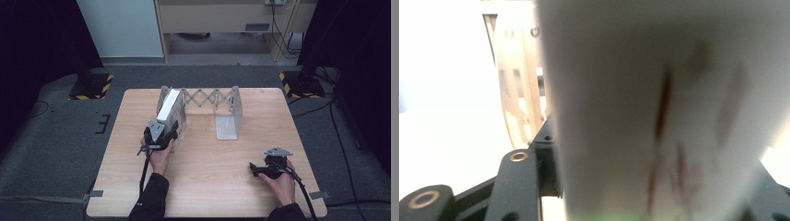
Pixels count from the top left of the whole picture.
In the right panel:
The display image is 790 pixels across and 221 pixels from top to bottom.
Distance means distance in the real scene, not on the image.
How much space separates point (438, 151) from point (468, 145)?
0.037 m

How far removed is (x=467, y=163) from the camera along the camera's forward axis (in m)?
0.257

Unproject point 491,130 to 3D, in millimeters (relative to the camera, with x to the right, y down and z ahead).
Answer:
(-165, 33, 322)

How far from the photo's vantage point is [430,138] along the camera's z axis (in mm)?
300

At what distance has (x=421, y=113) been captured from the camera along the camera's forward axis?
36.0 centimetres

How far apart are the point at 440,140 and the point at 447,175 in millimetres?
85

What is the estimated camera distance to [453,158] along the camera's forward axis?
0.264 meters

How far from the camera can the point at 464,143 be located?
29.1 cm

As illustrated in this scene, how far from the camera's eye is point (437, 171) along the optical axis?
24.4 cm

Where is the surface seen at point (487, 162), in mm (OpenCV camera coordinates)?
(-139, 69, 261)

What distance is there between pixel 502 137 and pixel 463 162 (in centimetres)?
6.4

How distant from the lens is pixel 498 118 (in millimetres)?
353

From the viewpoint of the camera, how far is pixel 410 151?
10.77 inches

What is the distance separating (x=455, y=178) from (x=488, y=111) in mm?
159

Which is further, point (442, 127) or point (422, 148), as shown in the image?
point (442, 127)
